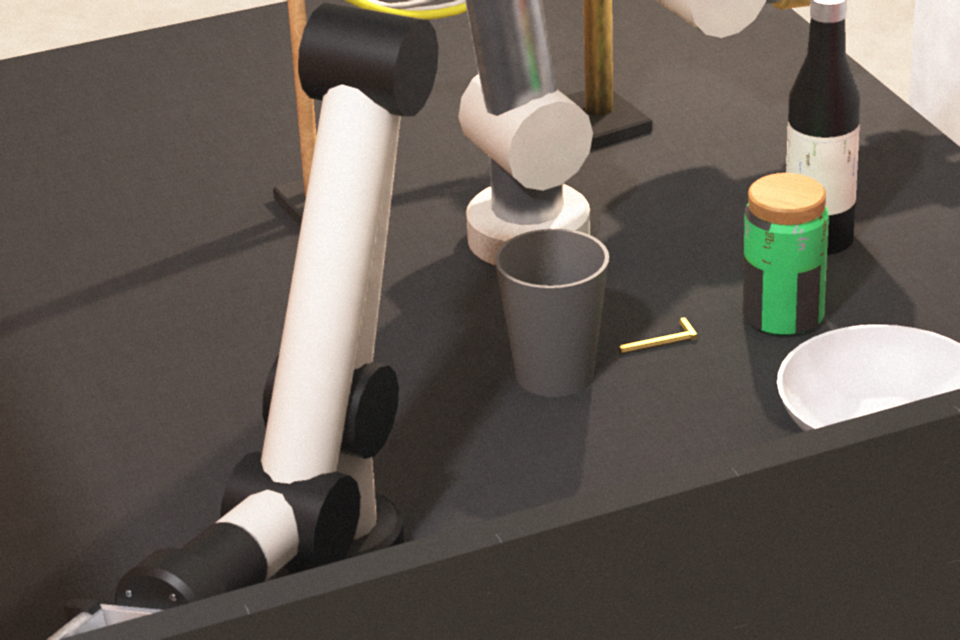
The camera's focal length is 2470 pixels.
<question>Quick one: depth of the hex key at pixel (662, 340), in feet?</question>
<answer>6.6 feet</answer>
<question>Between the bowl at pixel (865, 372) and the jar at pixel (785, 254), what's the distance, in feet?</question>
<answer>0.4 feet</answer>
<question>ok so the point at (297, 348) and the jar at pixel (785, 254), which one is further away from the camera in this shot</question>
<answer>the jar at pixel (785, 254)</answer>
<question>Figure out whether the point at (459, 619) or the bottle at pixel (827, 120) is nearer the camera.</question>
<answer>the point at (459, 619)</answer>
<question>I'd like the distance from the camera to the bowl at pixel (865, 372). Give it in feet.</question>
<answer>6.4 feet</answer>
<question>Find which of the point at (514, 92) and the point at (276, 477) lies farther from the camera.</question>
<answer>the point at (514, 92)</answer>
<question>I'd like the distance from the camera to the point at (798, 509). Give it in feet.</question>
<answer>4.2 feet</answer>
